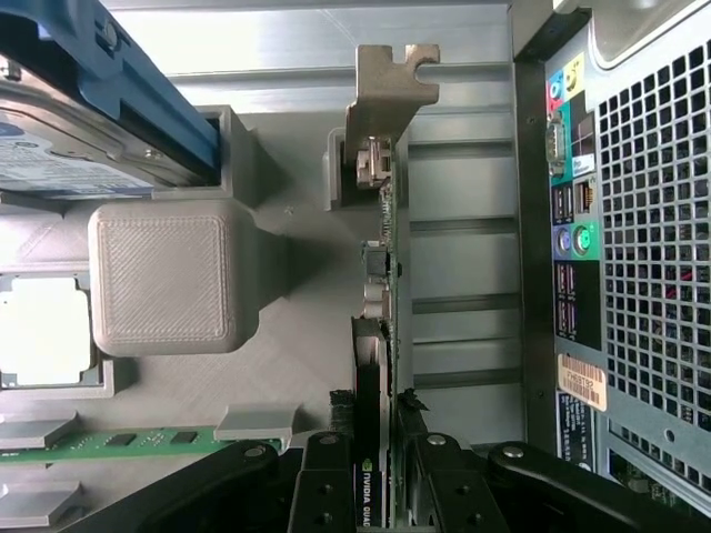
The point at <264, 200> is it farther from camera than the point at <251, 244>?
(a) Yes
(b) No
Answer:
(a)
How distant is the point at <219, 405> from the point at <251, 244>?
(a) 16 cm
(b) 27 cm
(c) 47 cm
Answer:
(a)
What distance is the point at <347, 515> from the camera at?
(a) 24 cm
(b) 7 cm
(c) 4 cm
(d) 13 cm
Answer:
(b)
Estimate the camera's range to the point at <699, 173>.
(a) 7 cm
(b) 12 cm
Answer:
(b)
